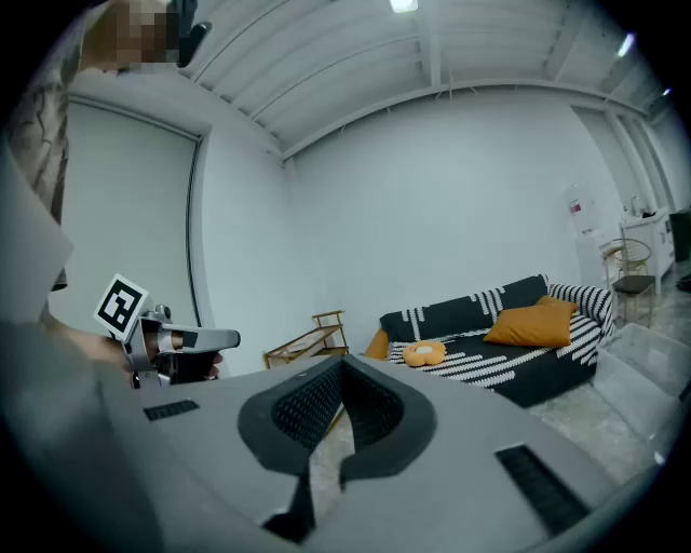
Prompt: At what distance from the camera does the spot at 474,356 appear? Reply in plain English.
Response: The range from the camera to the spot at 474,356 is 31 inches.

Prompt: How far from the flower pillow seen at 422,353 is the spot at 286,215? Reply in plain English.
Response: Measured point to point, the spot at 286,215 and the flower pillow seen at 422,353 are 71 inches apart.

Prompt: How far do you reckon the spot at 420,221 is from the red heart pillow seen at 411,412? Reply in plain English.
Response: This photo doesn't show any red heart pillow.

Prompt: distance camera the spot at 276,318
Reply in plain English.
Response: The spot at 276,318 lies at roughly 50 inches from the camera.

